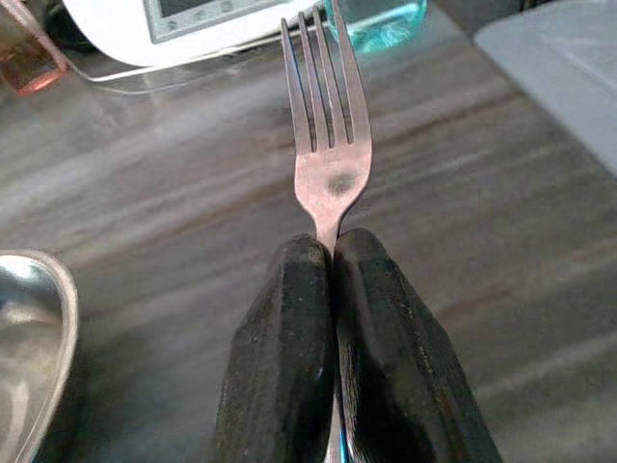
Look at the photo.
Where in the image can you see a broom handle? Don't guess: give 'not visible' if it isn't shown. not visible
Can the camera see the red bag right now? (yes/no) no
The spot at pixel (117, 272) or the spot at pixel (478, 241), which one's closer? spot at pixel (478, 241)
Camera-to-fork @ (333, 183) range in cm? Don't guess: give 'not visible' if it isn't shown. 11.0
